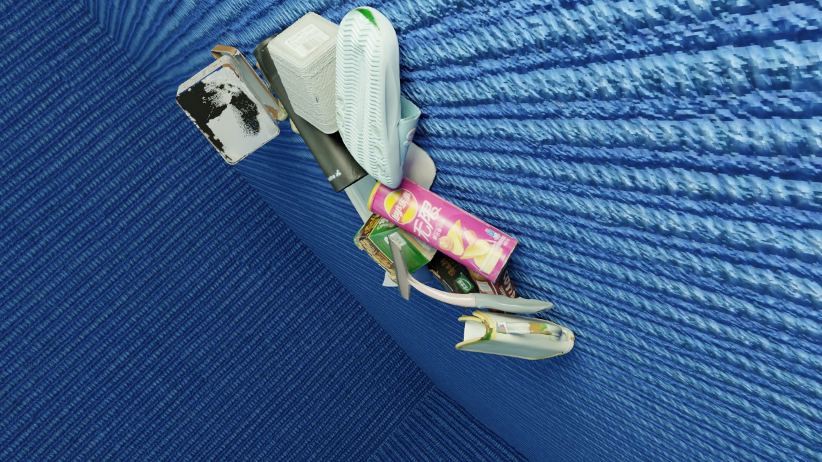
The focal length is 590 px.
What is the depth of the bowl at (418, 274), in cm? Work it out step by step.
Edge pixels: (382, 284), (434, 276)
Actual span parallel to the image plane ≈ 11.9 cm
Span in the image = √((434 − 382)² + (284 − 276)²) = 53 px
Depth = focal length × actual span / span in the image = 590 × 11.9 / 53 = 132.5 cm
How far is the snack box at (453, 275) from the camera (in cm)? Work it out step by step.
Edge pixels: (436, 252), (471, 293)
Actual span parallel to the image plane ≈ 9.7 cm
Span in the image = √((471 − 436)² + (293 − 252)²) = 54 px
Depth = focal length × actual span / span in the image = 590 × 9.7 / 54 = 106.0 cm
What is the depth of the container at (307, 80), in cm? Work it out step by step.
Edge pixels: (313, 12), (312, 124)
Actual span parallel to the image plane ≈ 14.6 cm
Span in the image = √((313 − 312)² + (124 − 12)²) = 112 px
Depth = focal length × actual span / span in the image = 590 × 14.6 / 112 = 76.9 cm
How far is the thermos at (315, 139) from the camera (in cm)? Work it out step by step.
Edge pixels: (260, 43), (353, 183)
Actual span parallel to the image plane ≈ 25.7 cm
Span in the image = √((353 − 260)² + (183 − 43)²) = 168 px
Depth = focal length × actual span / span in the image = 590 × 25.7 / 168 = 90.3 cm
